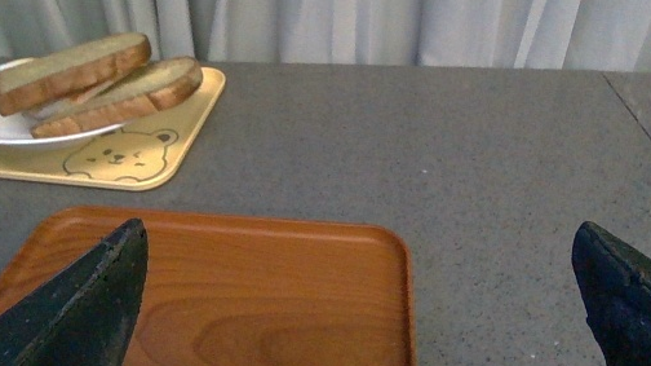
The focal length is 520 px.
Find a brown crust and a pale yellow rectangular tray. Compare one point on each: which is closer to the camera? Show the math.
Brown crust: at (153, 101), depth: about 46.2 cm
Pale yellow rectangular tray: at (134, 158), depth: about 51.5 cm
Depths: 46.2 < 51.5
Closer: brown crust
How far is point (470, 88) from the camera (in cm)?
62.8
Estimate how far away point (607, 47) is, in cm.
62.2
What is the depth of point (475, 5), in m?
0.596
